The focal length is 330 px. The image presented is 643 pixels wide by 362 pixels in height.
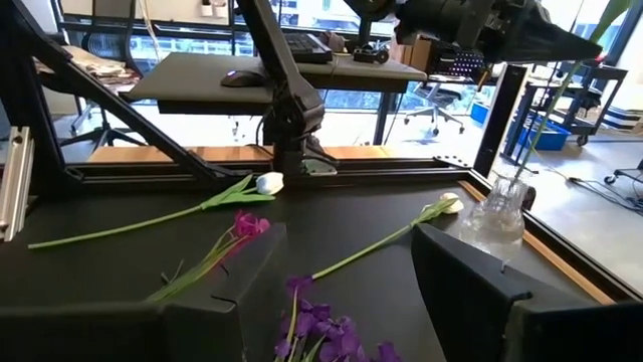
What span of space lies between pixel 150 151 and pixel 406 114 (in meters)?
3.164

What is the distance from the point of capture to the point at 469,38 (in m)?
0.283

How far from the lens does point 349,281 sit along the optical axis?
0.389 metres

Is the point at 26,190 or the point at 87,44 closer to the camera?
the point at 26,190

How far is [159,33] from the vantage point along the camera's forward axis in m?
2.535

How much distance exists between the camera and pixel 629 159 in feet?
11.098

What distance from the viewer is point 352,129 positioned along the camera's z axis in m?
3.077

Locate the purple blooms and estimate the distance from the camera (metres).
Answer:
[345, 339], 0.304 metres

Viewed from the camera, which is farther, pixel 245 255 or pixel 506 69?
pixel 506 69

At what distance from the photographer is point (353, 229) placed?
481 millimetres

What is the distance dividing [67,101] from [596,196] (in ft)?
14.378

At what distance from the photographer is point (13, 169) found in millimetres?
422

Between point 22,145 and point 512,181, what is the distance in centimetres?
63.2

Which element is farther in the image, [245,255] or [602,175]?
[602,175]

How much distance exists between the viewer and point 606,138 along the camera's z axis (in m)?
3.916

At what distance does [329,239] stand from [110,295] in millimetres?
260

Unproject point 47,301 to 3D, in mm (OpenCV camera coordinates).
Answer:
(-281, 120, 323)

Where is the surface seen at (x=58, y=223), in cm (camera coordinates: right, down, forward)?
(-35.6, 5.6, 42.6)
